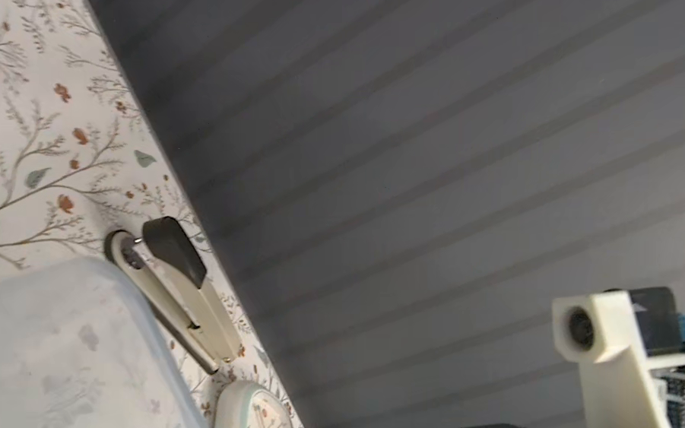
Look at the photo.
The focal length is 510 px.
**Out of point x=429, y=16 and point x=17, y=32, which is closer in?**
point x=17, y=32

**Point x=166, y=132 — depth? In cm, please. Leave out the unit.**
62.1

**Of point x=508, y=399 and point x=99, y=231, which sits deeper in the scene?**
point x=508, y=399

**What's the distance between point x=17, y=32 and point x=206, y=127? In cm, please. Leave out the unit.**
22.9

**Estimate the distance between the camera and point x=642, y=116. In cm, please. Leave out the unit.**
51.5

**Say whether point x=206, y=127 is located less than 30 cm from the camera that shot this. Yes or no?**
no

